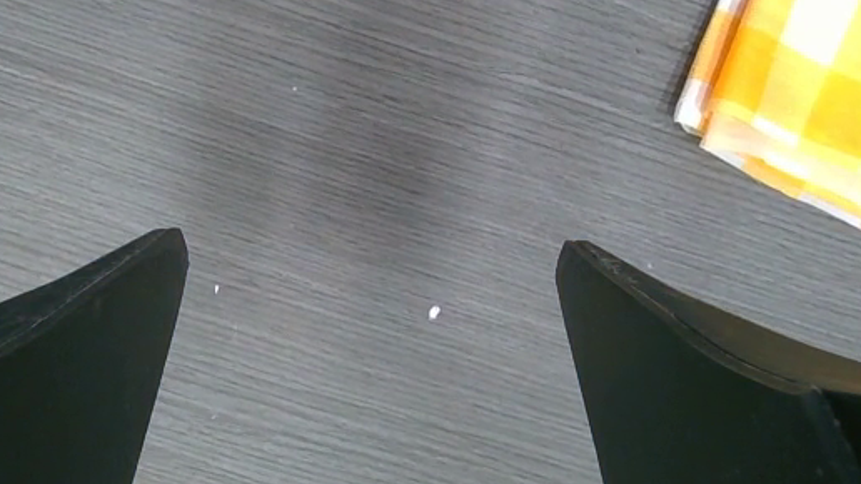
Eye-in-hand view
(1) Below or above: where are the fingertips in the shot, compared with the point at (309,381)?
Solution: Above.
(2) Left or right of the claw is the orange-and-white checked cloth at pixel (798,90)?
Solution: Right.
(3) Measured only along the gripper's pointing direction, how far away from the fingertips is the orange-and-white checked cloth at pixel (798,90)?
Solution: 3.4 in.
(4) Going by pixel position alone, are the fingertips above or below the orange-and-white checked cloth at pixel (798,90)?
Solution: Below.
